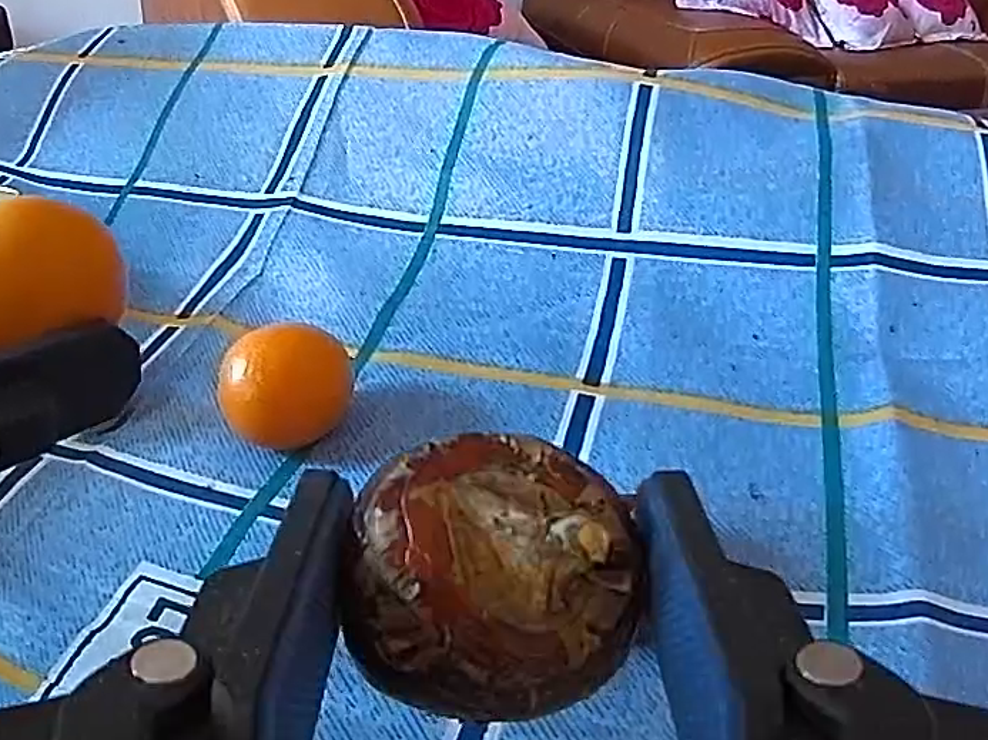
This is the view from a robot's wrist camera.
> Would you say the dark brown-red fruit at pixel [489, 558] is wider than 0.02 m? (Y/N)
Y
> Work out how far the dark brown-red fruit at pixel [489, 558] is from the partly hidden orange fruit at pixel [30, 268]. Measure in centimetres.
9.7 cm
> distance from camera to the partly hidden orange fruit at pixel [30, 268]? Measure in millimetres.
140 mm
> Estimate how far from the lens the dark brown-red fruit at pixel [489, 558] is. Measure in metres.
0.100 m
